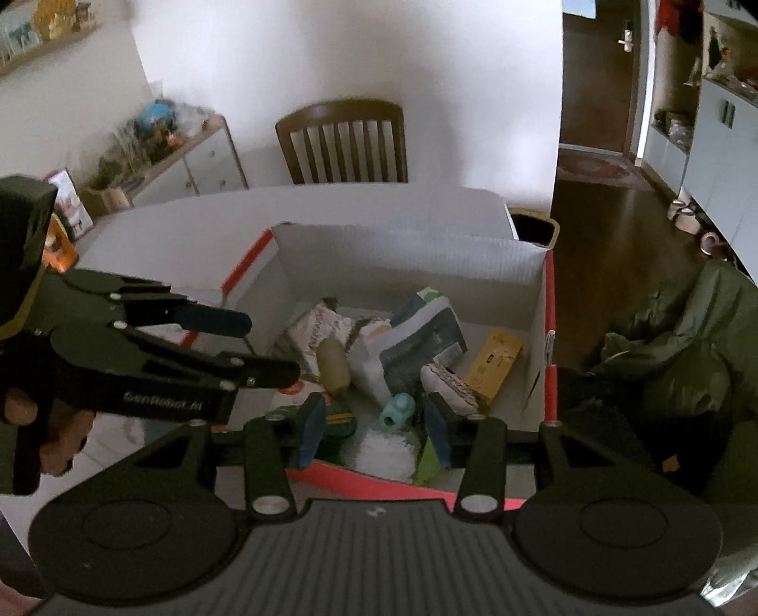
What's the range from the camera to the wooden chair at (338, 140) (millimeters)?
about 1135 mm

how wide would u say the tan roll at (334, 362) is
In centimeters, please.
about 2.7 cm

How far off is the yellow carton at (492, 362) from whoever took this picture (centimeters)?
about 29.2 cm

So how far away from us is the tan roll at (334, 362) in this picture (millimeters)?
about 294 mm

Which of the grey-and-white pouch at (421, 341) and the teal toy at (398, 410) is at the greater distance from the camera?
the grey-and-white pouch

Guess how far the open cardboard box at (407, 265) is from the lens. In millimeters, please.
about 335 mm

